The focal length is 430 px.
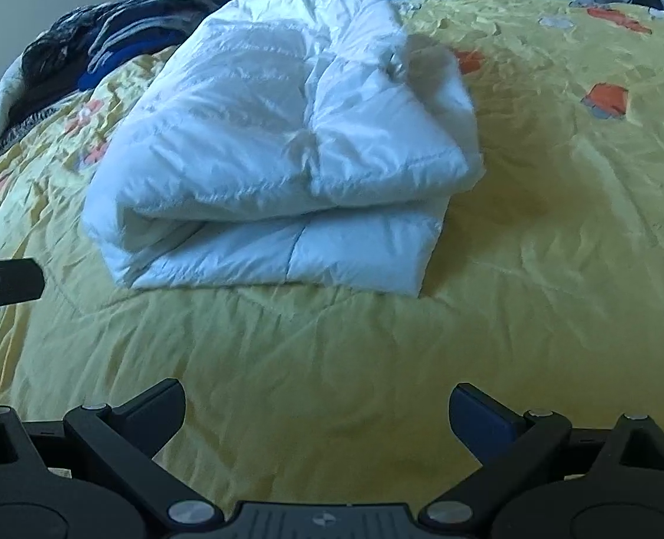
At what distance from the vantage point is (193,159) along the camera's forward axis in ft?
0.677

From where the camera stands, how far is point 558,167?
11.44 inches

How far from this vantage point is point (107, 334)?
0.846ft

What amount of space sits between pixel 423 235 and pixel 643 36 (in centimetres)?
64.9

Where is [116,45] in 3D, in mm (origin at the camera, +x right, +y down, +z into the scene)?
(-445, -472, 751)

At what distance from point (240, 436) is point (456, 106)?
0.708ft

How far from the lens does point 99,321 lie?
267 mm

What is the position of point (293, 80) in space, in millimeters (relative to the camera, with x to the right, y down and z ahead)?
(-24, -122, 264)

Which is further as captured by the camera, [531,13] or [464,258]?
[531,13]

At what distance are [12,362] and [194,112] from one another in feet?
0.735

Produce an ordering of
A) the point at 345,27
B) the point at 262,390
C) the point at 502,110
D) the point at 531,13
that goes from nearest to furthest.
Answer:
the point at 262,390 < the point at 345,27 < the point at 502,110 < the point at 531,13

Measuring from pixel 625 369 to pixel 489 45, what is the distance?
0.480 metres

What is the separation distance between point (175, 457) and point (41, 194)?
407mm

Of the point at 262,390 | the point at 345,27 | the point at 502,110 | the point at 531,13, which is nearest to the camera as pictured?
the point at 262,390

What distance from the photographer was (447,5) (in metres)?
0.684

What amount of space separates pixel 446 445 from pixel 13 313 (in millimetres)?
337

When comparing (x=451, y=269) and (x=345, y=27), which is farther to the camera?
(x=345, y=27)

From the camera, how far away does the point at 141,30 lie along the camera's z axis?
73.0 cm

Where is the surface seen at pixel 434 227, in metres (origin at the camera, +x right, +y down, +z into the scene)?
(0.054, -0.022, 0.228)

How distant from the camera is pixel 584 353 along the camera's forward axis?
0.186 m

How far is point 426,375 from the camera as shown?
198mm

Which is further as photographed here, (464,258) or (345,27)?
(345,27)

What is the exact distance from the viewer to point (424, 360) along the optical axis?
8.02 inches
